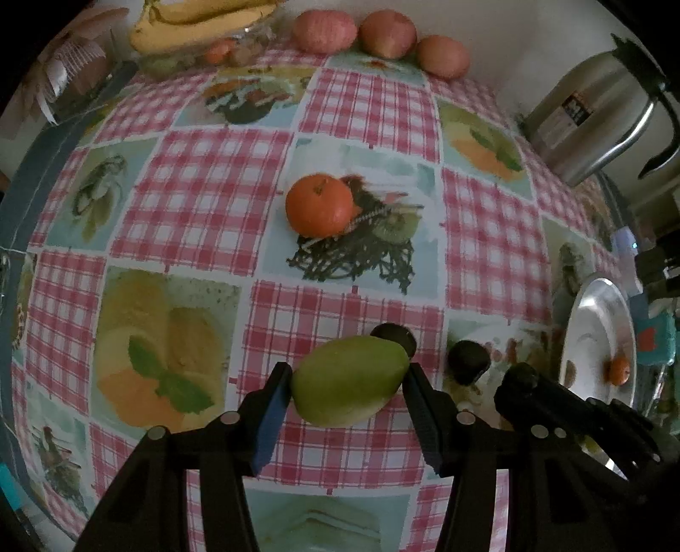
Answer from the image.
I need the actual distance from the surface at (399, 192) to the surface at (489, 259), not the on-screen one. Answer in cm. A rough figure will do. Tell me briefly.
Best guess: 9 centimeters.
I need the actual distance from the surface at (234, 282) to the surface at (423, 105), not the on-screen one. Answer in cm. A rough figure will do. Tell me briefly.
Best guess: 25 centimeters.
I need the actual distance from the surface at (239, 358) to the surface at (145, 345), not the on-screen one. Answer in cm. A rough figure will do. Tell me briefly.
Best guess: 7 centimeters.
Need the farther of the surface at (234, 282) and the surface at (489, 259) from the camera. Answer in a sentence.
The surface at (489, 259) lies farther out.
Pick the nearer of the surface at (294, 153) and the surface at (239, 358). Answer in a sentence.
The nearer one is the surface at (239, 358).
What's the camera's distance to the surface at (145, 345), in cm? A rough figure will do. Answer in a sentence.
That's 13 centimeters.
